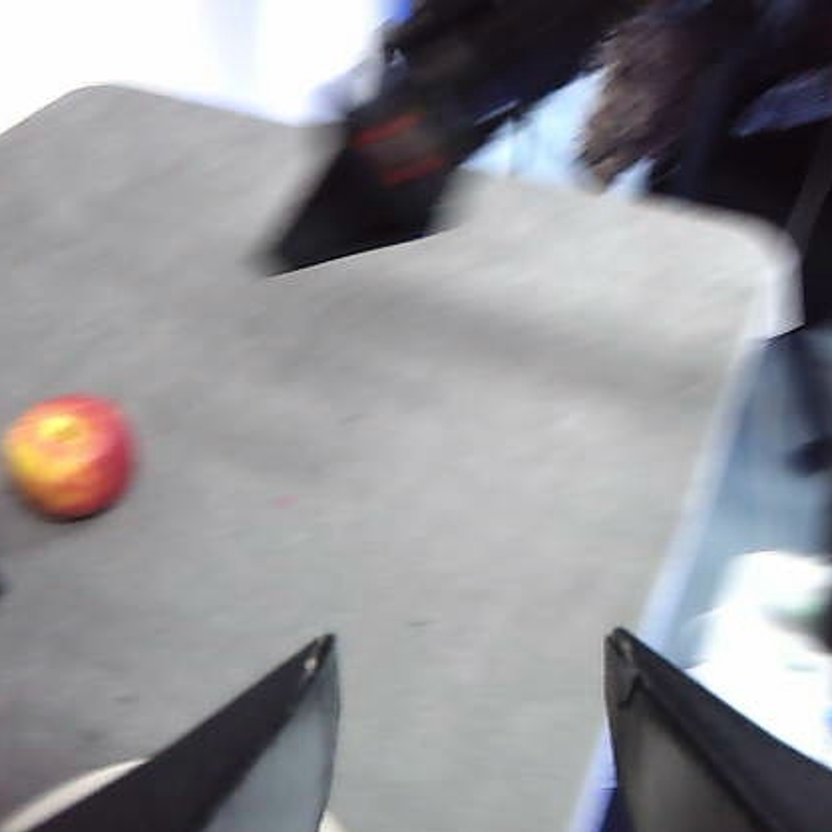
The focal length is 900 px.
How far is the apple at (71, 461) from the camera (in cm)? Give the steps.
Actual size ≈ 7.6 cm
Edges: (51, 398), (90, 516)
Size in pixels = √((90 − 51)² + (516 − 398)²) = 124 px
Distance = focal length × actual size / size in pixels = 900 × 7.6 / 124 = 55.2 cm
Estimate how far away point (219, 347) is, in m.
0.704
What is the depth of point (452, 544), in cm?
57.8
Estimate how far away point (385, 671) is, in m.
0.516
